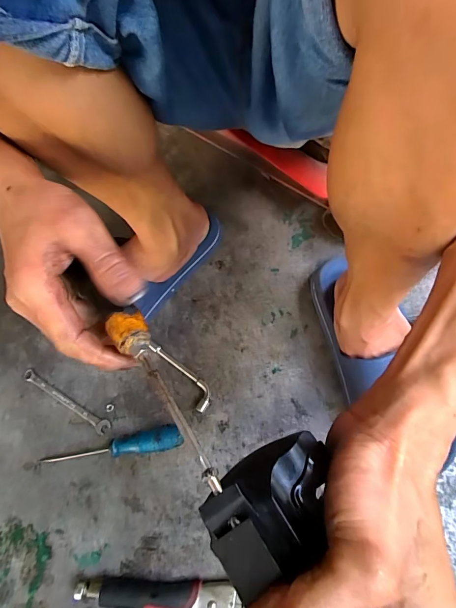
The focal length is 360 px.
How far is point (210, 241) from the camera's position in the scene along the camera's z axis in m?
0.530

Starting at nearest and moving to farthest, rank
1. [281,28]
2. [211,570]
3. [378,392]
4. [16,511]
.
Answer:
1. [378,392]
2. [281,28]
3. [211,570]
4. [16,511]

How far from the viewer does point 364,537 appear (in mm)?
144

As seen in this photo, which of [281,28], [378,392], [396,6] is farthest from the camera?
[281,28]

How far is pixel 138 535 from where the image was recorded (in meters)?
0.430

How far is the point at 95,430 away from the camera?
1.579 feet

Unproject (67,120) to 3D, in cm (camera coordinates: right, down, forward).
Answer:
(-10.5, -12.1, 23.4)

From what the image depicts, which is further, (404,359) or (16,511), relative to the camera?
(16,511)

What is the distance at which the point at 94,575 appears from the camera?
1.384 feet

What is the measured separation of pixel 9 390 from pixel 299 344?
1.382 feet

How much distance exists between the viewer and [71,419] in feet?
1.608

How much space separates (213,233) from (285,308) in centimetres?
15.5

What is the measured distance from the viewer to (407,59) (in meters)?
0.135

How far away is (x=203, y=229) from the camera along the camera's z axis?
51.1 centimetres

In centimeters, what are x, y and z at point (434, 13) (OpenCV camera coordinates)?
(6.7, -9.4, 11.5)

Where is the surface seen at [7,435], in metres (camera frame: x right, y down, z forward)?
(-0.303, 0.180, 0.489)

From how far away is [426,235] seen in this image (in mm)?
216

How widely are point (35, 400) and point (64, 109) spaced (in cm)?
41.9

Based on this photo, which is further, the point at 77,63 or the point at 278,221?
the point at 278,221

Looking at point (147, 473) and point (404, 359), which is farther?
point (147, 473)

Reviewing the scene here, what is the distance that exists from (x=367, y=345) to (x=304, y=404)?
124 mm

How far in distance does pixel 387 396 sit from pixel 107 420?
1.309ft

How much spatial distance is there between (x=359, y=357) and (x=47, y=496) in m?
0.428
